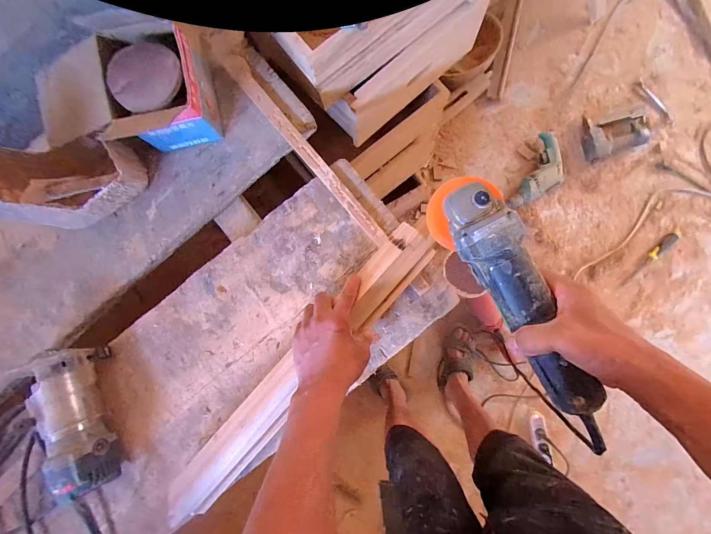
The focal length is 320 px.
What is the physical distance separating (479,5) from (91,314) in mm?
930

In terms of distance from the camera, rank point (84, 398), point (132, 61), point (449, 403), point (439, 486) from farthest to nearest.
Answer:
point (449, 403), point (439, 486), point (84, 398), point (132, 61)

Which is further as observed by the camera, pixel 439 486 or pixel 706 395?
pixel 439 486

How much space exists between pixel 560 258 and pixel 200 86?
1.193 meters

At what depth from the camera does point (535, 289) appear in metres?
0.318

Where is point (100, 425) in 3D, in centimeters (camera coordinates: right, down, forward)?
(-40.8, 25.4, 50.6)

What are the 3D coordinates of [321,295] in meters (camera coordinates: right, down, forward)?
(-0.047, 0.039, 0.442)

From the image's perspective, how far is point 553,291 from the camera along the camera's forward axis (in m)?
0.325

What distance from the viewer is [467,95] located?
1.146 meters

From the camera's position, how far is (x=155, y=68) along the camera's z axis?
0.419m

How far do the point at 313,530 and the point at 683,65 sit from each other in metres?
1.749

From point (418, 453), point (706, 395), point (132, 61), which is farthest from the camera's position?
point (418, 453)

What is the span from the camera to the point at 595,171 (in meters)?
1.140

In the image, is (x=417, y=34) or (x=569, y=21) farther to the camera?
(x=569, y=21)

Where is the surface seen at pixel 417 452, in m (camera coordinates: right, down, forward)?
(0.127, 0.379, 0.645)

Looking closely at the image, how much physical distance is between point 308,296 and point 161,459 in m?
0.363

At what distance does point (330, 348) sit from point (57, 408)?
435 mm

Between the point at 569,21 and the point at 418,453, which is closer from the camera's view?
the point at 418,453

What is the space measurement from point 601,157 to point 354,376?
1243 millimetres

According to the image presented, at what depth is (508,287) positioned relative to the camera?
326mm

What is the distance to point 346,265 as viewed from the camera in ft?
1.655

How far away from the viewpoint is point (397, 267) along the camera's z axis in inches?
16.89

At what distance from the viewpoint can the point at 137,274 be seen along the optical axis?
0.532 meters
